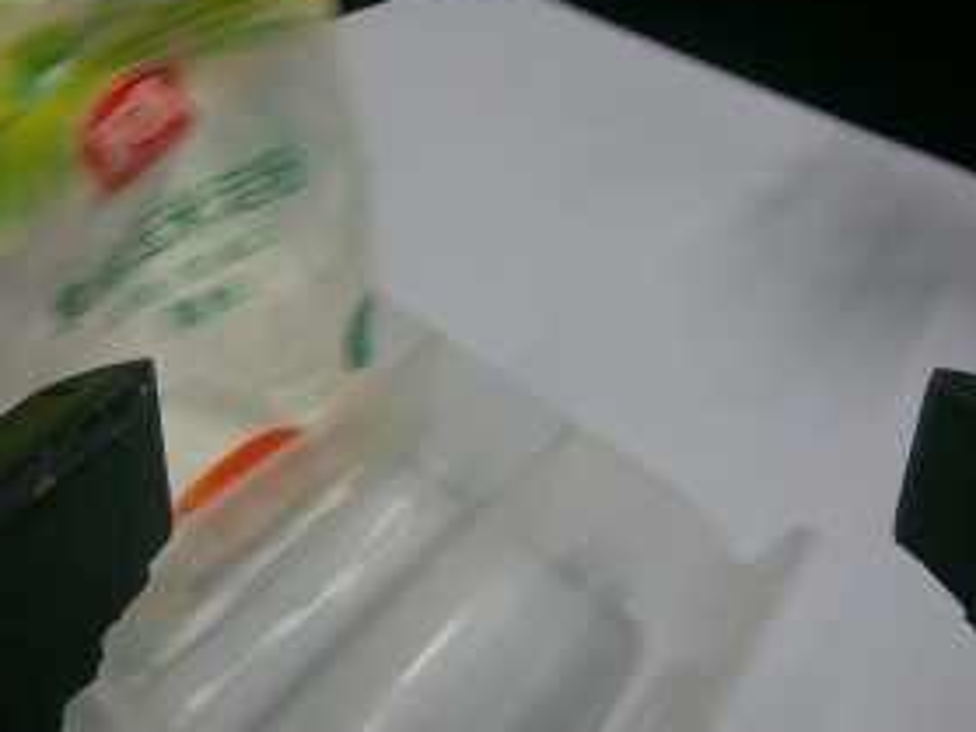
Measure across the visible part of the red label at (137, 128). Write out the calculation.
Real size ~ 1.6 cm
Edge pixels: (103, 91), (159, 153)
Apparent size = sqrt((159 - 103)**2 + (153 - 91)**2) = 84 px
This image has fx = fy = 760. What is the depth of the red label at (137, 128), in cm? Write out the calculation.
Distance = focal length * real size / apparent size = 760 * 1.6 / 84 = 14.5 cm
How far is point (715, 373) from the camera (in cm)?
34.1
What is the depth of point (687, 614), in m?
0.25
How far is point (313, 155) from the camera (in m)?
0.20
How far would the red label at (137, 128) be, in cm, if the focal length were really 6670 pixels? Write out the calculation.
Distance = focal length * real size / apparent size = 6670 * 1.6 / 84 = 127.0 cm
